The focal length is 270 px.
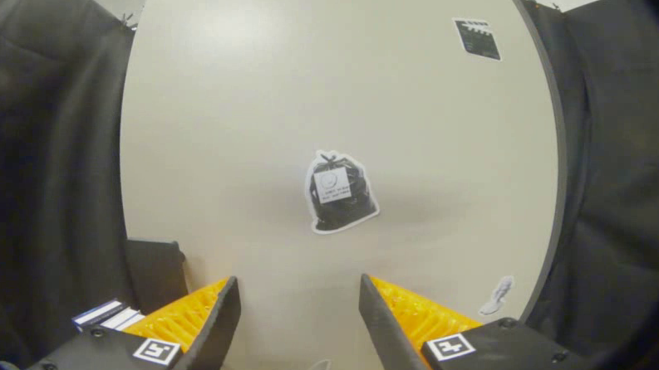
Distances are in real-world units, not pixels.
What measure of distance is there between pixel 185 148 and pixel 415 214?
0.478 ft

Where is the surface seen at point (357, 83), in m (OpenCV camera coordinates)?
(0.018, -0.071, 0.155)

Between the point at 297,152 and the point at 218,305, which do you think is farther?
the point at 297,152

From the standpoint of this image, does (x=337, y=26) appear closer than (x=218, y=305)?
No

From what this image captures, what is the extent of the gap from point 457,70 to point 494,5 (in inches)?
5.01

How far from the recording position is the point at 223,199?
0.486 feet

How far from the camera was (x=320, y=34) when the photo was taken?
0.152 m

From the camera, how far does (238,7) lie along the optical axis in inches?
5.76

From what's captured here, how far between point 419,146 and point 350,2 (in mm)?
130

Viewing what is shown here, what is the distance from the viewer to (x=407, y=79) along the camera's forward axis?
15.8 centimetres

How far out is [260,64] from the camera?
149mm

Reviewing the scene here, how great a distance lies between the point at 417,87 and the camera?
0.159 meters

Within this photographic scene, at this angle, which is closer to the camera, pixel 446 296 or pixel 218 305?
pixel 218 305

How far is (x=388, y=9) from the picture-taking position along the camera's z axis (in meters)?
0.157

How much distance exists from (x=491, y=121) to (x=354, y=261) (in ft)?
0.474

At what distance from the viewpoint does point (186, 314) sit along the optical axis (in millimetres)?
95

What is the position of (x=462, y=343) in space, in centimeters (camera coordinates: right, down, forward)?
(4.6, 6.1, 6.8)

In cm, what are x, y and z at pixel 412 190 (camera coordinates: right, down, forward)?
(5.0, 0.4, 15.8)

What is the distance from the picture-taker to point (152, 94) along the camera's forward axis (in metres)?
0.143

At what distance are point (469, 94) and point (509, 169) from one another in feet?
0.221

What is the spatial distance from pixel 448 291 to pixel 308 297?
9.4 cm
